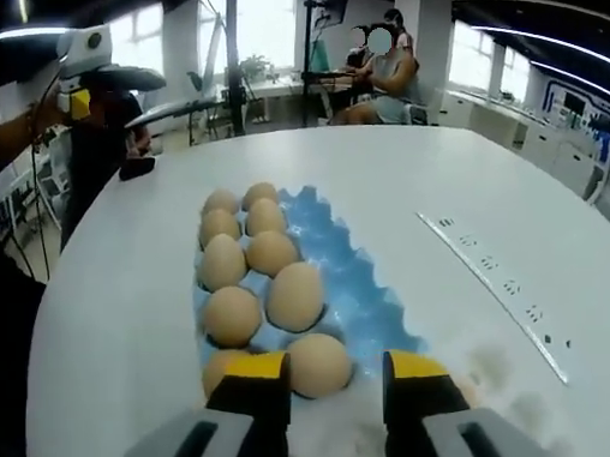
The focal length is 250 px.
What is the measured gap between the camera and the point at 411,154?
50.9cm

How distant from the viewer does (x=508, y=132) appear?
2331mm

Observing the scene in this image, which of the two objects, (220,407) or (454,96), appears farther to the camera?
(454,96)

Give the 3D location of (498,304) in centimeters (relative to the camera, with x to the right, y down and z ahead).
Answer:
(19.1, 7.6, 18.9)

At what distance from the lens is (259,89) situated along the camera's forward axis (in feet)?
6.209

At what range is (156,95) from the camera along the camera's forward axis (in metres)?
3.329

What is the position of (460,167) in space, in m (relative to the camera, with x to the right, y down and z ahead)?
(0.333, -0.137, 0.462)

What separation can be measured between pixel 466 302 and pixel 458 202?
0.675ft

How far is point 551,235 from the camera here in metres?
0.266

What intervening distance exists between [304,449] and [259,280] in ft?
0.404

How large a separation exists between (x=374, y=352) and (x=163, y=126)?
15.325ft

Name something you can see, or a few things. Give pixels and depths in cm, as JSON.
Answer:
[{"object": "blue egg tray", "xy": [352, 287], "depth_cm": 19.8}]

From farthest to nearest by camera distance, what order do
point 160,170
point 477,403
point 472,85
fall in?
point 472,85 → point 160,170 → point 477,403

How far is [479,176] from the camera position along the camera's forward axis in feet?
1.407

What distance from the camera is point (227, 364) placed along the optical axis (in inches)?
4.76

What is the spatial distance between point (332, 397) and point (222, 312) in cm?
8.5

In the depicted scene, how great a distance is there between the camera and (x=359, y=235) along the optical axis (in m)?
0.286

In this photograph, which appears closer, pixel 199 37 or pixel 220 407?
pixel 220 407
